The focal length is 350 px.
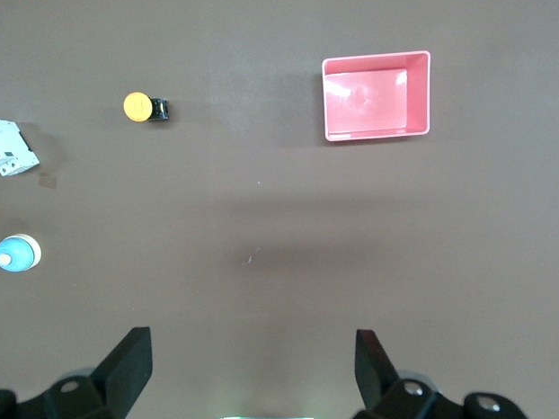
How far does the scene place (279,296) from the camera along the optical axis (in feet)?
2.005

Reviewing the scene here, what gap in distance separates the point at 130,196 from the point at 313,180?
30.4 centimetres

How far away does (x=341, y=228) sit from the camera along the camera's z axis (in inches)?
22.96

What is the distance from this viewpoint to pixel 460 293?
1.978 feet

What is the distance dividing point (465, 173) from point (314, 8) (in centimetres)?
35.0

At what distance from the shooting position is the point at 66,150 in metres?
0.564

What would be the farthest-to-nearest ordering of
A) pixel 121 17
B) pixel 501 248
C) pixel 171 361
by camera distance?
pixel 171 361 > pixel 501 248 > pixel 121 17

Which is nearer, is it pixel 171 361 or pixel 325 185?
pixel 325 185

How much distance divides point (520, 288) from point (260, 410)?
0.525 m

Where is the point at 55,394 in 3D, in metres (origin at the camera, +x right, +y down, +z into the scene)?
(-0.066, 0.055, 0.102)

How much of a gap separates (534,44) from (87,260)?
31.34 inches

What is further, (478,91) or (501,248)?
(501,248)

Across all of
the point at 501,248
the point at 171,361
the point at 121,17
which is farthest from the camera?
the point at 171,361

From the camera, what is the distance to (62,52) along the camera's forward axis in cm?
53.2

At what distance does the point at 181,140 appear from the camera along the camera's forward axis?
21.94 inches

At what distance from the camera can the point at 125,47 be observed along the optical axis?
0.528 metres

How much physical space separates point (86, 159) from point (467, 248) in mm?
652

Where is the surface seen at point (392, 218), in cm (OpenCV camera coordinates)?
(18.8, 1.6, 57.7)

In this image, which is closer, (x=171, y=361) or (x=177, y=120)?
(x=177, y=120)

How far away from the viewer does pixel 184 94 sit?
21.34 inches

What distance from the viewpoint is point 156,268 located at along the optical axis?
0.605 metres

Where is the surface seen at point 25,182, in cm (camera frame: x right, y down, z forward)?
(-42.5, -4.4, 57.7)

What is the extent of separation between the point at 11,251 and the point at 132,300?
0.209 m
